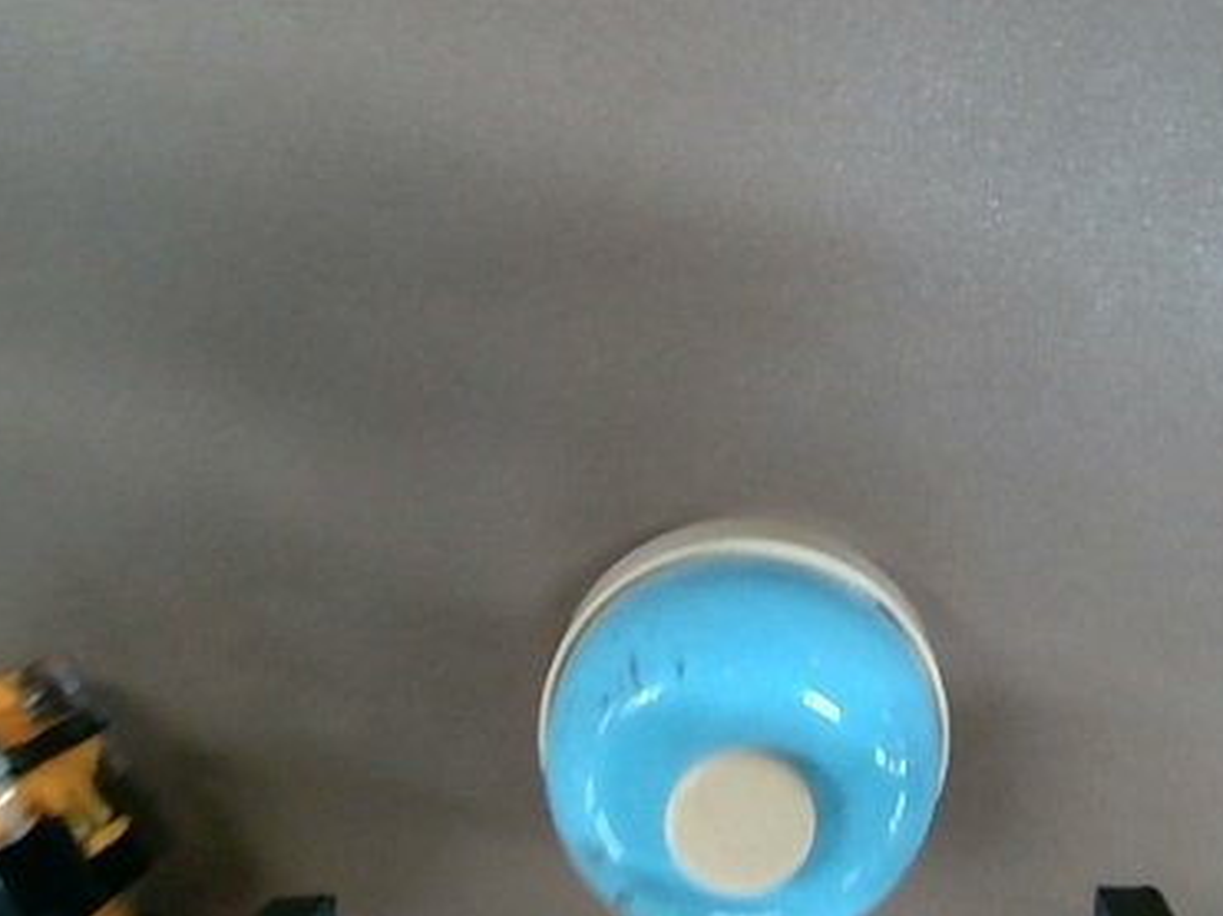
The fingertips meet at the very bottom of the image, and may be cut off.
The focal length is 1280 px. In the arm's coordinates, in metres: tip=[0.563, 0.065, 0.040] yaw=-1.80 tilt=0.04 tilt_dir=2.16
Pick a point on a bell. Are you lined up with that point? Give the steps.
Bell: at (745, 745)
Spot straight below the gripper: (720, 890)
Error right in the image ~ 0.003 m
Error up in the image ~ 0.018 m
Image right, in the arm's axes = (cos(yaw), sin(yaw)) = (cos(-1.80), sin(-1.80)) = (-0.227, -0.974)
Image up, in the arm's axes = (-sin(yaw), cos(yaw)) = (0.974, -0.227)
Move = error right * image right + error up * image up = 0.003 * (-0.227, -0.974) + 0.018 * (0.974, -0.227) = (0.017, -0.007) m
New position = tip + move = (0.563, 0.065) + (0.017, -0.007) = (0.580, 0.058) m
Distance to move = sqrt(0.017**2 + (-0.007)**2) = 0.018 m
Lined up (within 0.02 m)? 0.018 < 0.02, so yes
